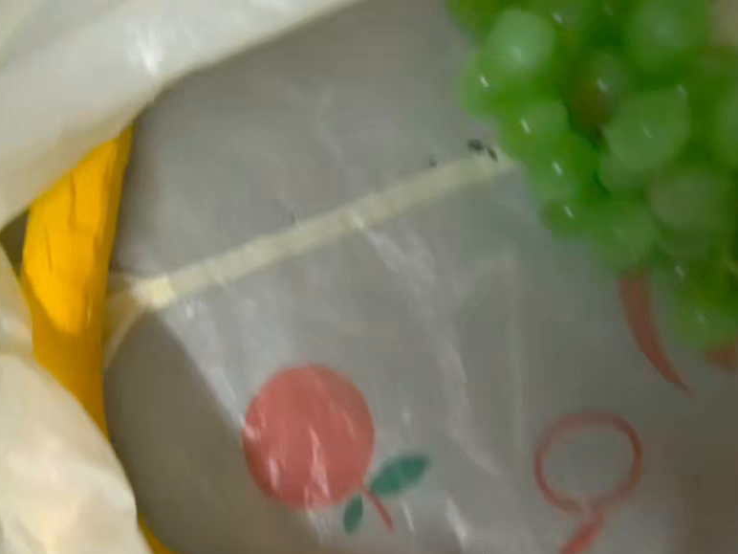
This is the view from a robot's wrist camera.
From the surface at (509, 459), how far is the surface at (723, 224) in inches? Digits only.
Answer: 3.3
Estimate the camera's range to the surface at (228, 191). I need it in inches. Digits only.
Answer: 8.6
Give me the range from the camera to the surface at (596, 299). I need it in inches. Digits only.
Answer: 8.8
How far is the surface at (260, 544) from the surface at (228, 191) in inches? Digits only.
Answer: 4.4
